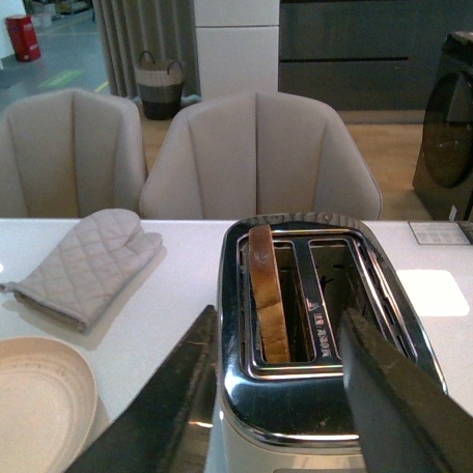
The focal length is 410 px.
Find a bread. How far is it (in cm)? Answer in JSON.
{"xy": [270, 290], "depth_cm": 29.8}
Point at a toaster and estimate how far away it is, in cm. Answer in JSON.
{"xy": [317, 391], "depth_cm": 26.3}
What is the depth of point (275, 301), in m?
0.299
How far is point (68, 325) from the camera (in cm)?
56.7
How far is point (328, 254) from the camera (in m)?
0.408
